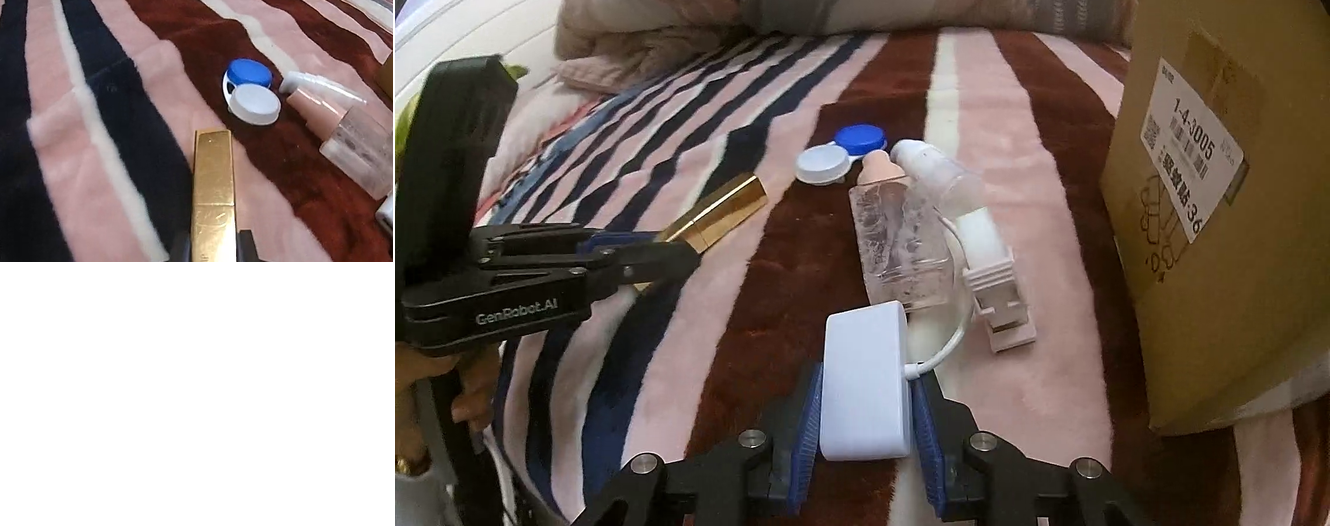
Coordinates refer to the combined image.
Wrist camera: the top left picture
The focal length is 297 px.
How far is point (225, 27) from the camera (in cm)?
23.9
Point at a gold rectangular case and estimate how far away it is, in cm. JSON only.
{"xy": [213, 217], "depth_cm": 11.8}
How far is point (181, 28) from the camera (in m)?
0.235
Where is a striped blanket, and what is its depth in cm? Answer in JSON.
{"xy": [58, 135], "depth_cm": 14.3}
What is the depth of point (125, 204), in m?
0.130
